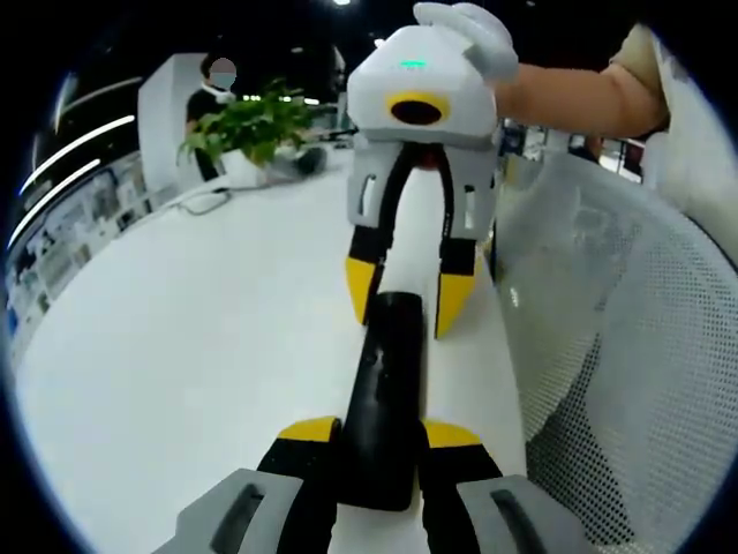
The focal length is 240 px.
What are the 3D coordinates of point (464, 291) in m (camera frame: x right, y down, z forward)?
(0.054, -0.004, 0.153)

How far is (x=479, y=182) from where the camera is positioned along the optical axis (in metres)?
0.129

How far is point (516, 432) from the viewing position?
0.115m

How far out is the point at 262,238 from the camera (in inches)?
12.35

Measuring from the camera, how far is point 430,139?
118 mm

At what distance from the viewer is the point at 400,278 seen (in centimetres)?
23.5

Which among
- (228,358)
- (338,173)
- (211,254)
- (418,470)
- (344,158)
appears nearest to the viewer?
(418,470)

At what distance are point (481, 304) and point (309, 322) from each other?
0.488ft

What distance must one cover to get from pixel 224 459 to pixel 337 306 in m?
0.150

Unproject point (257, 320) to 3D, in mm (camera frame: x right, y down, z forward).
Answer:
(-107, 19, 190)

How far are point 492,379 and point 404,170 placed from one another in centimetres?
15.2

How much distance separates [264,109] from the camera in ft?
1.335

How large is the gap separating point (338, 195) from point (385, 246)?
0.358 metres

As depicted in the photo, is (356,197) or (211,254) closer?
(356,197)

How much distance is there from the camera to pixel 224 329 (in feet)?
0.590

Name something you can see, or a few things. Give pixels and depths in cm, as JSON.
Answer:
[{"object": "green potted plant", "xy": [255, 121], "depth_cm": 42.1}, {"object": "white table", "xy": [195, 346], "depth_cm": 16.2}, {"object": "black remote", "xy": [386, 392], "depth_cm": 12.1}]

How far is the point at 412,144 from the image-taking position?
135 mm

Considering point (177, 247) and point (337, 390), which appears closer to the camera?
point (337, 390)
